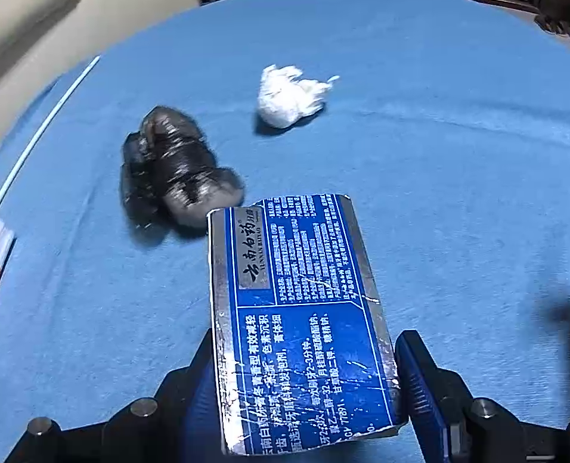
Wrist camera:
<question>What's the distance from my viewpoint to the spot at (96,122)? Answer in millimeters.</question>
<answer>402</answer>
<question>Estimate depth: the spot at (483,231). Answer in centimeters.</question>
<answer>20.9</answer>
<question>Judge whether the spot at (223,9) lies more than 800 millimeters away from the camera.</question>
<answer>nope</answer>
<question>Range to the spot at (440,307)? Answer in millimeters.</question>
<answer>187</answer>
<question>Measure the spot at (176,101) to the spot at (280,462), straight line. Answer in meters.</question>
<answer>0.362</answer>
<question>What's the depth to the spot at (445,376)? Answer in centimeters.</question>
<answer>8.4</answer>
